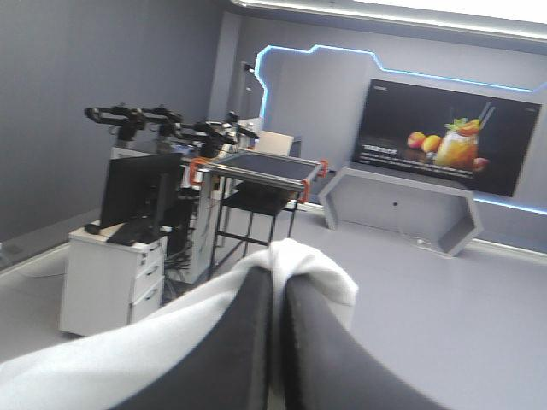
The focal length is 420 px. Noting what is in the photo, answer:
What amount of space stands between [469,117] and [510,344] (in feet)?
8.24

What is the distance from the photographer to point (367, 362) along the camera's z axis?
0.07m

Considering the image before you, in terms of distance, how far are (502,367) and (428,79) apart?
3.08m

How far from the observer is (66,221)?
11.407 feet

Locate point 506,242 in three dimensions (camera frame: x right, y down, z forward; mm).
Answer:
(2625, 641, 4787)

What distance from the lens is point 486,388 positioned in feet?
8.36

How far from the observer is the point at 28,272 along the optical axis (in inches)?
119.49

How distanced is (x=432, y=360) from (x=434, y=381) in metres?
0.20

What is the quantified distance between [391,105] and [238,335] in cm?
505.2

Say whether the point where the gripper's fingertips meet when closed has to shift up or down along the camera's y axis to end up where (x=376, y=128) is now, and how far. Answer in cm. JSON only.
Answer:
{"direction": "up", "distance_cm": 69.4}

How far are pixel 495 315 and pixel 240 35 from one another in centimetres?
401.9

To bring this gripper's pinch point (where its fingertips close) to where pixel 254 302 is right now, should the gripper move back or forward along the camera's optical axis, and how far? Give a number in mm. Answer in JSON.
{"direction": "back", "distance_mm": 28}

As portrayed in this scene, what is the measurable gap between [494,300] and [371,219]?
1504 millimetres

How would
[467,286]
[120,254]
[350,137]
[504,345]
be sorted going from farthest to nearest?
1. [350,137]
2. [467,286]
3. [504,345]
4. [120,254]

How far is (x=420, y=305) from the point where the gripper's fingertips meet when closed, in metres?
3.68

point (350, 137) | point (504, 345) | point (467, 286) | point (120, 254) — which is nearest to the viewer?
point (120, 254)

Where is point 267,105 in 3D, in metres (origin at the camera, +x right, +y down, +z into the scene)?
(-0.071, -0.992, 5.239)

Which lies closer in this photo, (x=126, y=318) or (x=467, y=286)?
(x=126, y=318)

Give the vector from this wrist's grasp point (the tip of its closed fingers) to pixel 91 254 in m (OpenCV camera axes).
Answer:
(-0.963, 0.338, 2.126)

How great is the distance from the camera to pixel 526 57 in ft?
14.60

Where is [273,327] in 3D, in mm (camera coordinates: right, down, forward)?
(0, 35, 105)

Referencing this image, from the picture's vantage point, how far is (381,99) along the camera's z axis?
4864mm

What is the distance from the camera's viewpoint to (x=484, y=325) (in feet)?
10.89

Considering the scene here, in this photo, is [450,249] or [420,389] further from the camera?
[450,249]

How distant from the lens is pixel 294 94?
5.14 m

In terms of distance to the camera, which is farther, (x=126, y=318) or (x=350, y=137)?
(x=350, y=137)

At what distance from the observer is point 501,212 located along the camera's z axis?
4781 millimetres
